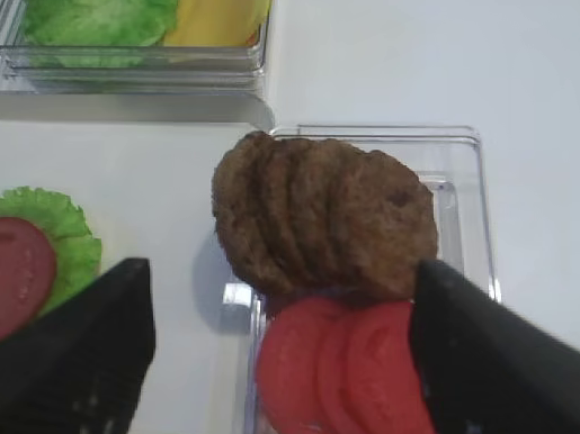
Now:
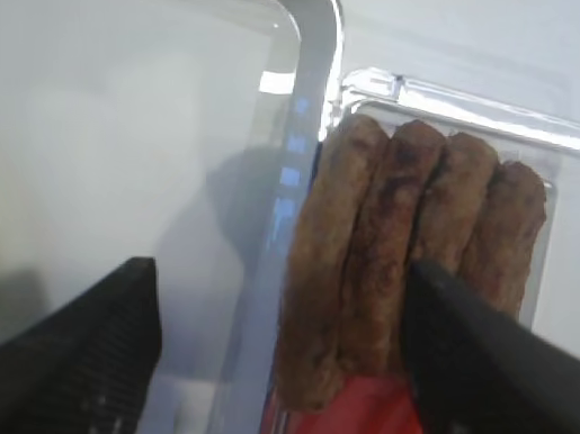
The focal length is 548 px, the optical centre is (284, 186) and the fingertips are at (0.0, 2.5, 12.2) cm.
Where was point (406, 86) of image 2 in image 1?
[305, 128]
